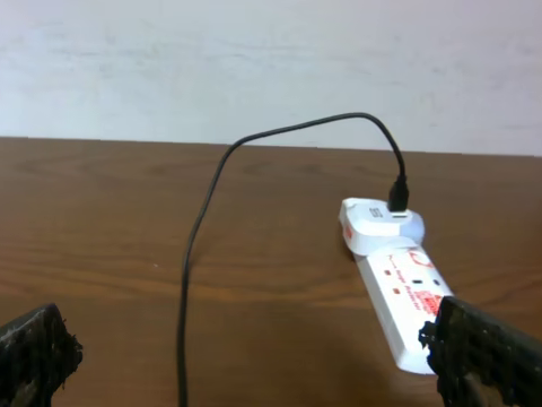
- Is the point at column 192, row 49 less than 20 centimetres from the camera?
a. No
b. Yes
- a
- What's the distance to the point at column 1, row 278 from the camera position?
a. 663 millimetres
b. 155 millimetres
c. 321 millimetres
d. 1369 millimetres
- c
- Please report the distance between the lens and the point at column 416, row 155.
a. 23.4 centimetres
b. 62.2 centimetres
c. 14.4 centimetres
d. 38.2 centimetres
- b
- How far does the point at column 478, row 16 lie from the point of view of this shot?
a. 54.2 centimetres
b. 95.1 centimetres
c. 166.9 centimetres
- a
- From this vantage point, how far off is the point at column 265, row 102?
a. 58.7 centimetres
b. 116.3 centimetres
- a
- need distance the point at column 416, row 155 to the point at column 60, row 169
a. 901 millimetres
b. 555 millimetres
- b
